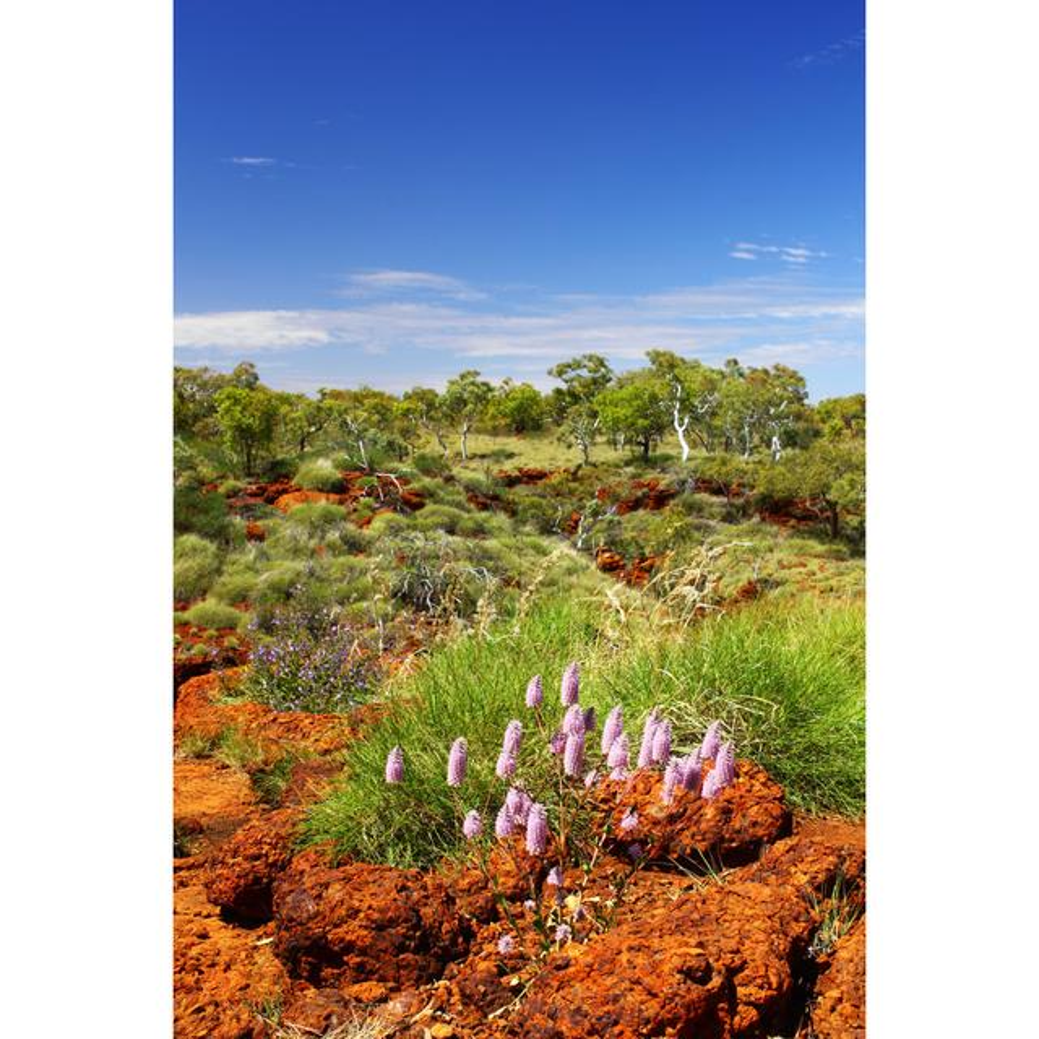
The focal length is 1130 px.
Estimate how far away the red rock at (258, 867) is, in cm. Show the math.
Endpoints: (283, 809), (240, 925)
Physical size ≈ 37.8 cm
Size in pixels = √((283 - 240)² + (925 - 809)²) = 124 px
Distance = focal length · physical size / size in pixels = 1130 · 37.8 / 124 = 344.5 cm
